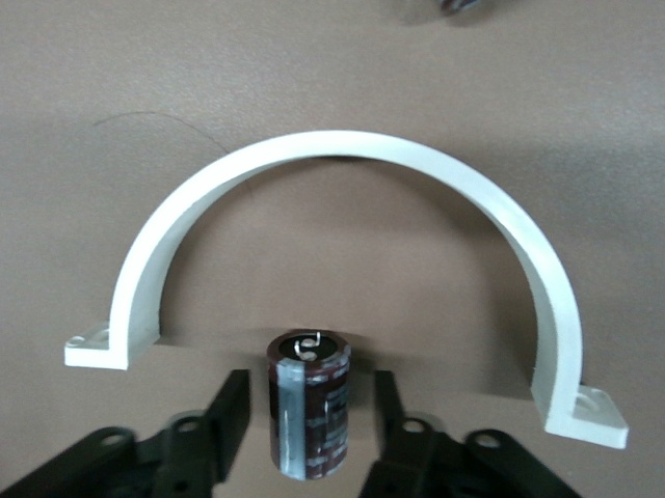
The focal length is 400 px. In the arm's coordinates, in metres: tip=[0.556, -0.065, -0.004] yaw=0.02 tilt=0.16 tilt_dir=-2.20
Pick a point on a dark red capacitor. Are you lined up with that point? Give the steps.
Dark red capacitor: pixel (309, 407)
Where the gripper would land: (310, 405)
Gap right in the picture ≈ 0.004 m
Gap up in the picture ≈ 0.016 m
Picture right, in the arm's axes = (cos(yaw), sin(yaw)) = (cos(0.02), sin(0.02)) = (1.000, 0.020)
Picture up, in the arm's axes = (-sin(yaw), cos(yaw)) = (-0.020, 1.000)
Move = gap right × picture right + gap up × picture up = 0.004 × (1.000, 0.020) + 0.016 × (-0.020, 1.000) = (0.004, 0.016) m
New position = tip + move = (0.556, -0.065) + (0.004, 0.016) = (0.560, -0.049) m
Length of the move = √(0.004² + 0.016²) = 0.016 m
Lined up (within 0.02 m)? 0.016 < 0.02, so yes
